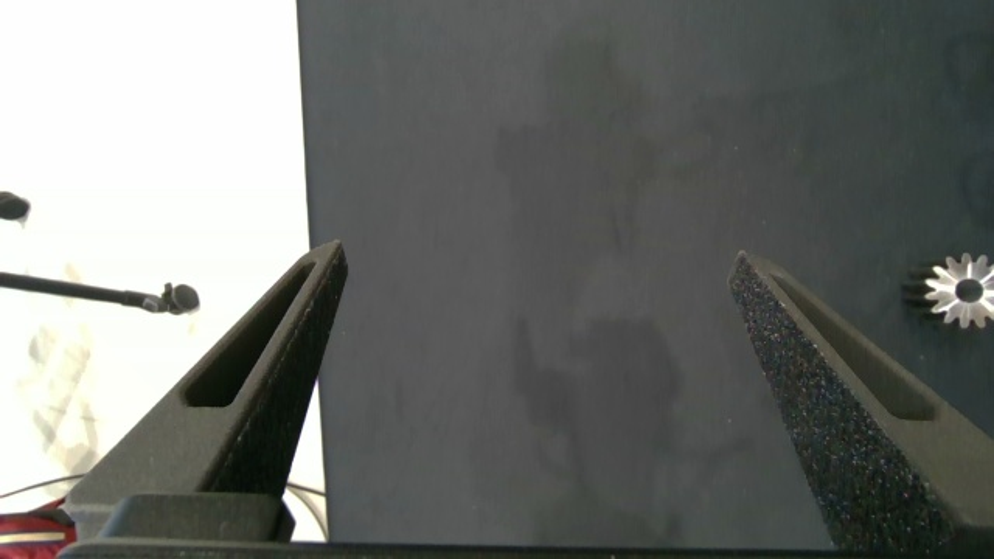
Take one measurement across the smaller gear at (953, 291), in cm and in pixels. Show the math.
True span ≈ 4.2 cm
Opposite edges: (953, 260), (953, 322)
Span in pixels = 322 - 260 = 62 px
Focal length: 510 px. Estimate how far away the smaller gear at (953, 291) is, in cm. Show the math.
Distance = focal length * true span / span in pixels = 510 * 4.2 / 62 = 34.5 cm
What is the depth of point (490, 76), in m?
0.44
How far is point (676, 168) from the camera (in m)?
0.41
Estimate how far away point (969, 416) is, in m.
0.35
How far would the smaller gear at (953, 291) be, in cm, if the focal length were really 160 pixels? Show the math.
Distance = focal length * true span / span in pixels = 160 * 4.2 / 62 = 10.8 cm
